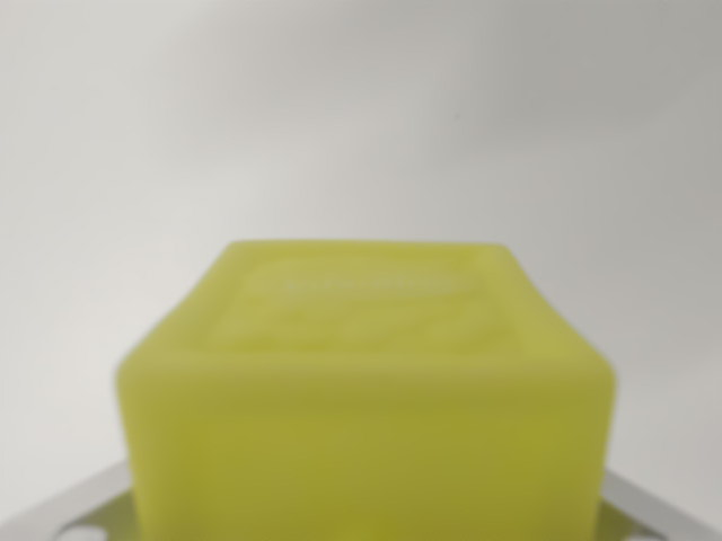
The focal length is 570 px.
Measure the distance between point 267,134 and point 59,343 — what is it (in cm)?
12.5

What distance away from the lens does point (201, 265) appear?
230mm

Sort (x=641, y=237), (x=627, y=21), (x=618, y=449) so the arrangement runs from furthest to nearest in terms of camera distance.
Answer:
(x=618, y=449) → (x=641, y=237) → (x=627, y=21)

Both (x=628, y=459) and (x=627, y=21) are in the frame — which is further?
(x=628, y=459)

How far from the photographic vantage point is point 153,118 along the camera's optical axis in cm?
21.3

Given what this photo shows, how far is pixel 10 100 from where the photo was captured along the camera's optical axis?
21.2 centimetres

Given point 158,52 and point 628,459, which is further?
point 628,459

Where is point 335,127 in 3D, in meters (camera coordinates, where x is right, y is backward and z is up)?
(-0.013, -0.214, 0.054)

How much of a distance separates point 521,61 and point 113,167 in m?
0.157

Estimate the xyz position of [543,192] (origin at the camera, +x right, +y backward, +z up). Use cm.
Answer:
(6.7, -22.1, 3.1)

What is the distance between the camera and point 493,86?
0.688ft

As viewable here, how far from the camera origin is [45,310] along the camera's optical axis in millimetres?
236

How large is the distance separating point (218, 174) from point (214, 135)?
0.014m

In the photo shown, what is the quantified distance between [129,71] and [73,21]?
25 mm

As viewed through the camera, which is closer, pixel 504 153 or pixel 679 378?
pixel 504 153

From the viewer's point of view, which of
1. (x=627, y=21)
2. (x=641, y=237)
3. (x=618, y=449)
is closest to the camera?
(x=627, y=21)

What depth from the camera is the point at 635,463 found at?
0.255m

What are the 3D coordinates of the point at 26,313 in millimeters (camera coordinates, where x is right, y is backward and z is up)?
(-141, -237, -17)

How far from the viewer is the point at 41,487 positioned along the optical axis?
26.2cm

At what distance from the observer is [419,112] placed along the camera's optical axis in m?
0.212

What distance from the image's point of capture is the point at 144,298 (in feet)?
0.768

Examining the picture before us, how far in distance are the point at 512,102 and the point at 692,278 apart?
102 millimetres

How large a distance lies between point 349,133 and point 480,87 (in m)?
0.051
